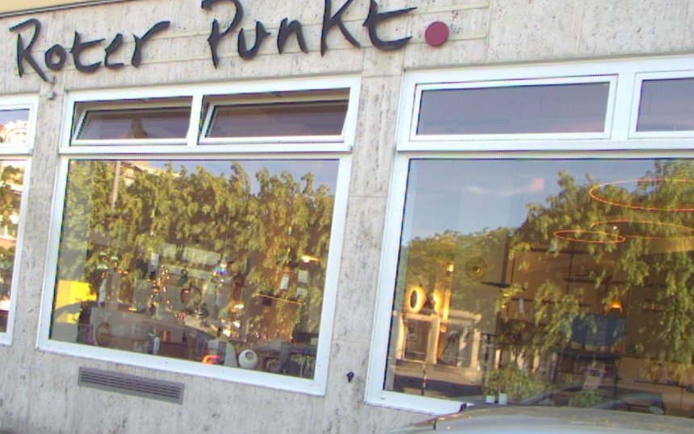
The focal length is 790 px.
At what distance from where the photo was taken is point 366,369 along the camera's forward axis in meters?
6.41

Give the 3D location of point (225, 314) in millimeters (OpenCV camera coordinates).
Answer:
(-3387, 2578, 21881)

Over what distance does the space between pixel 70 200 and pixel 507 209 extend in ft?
20.5

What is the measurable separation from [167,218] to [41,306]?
12595 mm

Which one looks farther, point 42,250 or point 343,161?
point 42,250

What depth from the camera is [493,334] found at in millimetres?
11515

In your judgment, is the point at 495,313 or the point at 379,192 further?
the point at 495,313

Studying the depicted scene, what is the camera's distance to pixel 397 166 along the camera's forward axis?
22.0 ft

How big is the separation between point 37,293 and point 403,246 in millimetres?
3871

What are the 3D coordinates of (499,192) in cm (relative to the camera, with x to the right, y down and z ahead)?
(209, -28, 1183)

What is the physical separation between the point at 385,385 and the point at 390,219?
1286 mm

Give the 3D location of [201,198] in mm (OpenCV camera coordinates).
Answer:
(-3070, -393, 16695)

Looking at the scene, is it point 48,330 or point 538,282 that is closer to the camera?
point 48,330

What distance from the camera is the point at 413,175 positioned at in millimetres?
6811

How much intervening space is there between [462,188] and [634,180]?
5.50 metres

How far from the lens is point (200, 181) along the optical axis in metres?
14.9

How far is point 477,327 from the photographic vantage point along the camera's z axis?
38.1 ft

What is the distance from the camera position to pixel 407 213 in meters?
6.67

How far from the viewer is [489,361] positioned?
452 inches

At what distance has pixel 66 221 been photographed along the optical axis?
793 cm

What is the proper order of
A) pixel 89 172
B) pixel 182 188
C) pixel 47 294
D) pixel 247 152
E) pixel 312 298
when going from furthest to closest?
pixel 312 298, pixel 182 188, pixel 89 172, pixel 47 294, pixel 247 152

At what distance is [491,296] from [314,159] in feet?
18.0

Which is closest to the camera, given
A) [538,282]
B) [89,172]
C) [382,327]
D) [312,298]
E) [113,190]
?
[382,327]
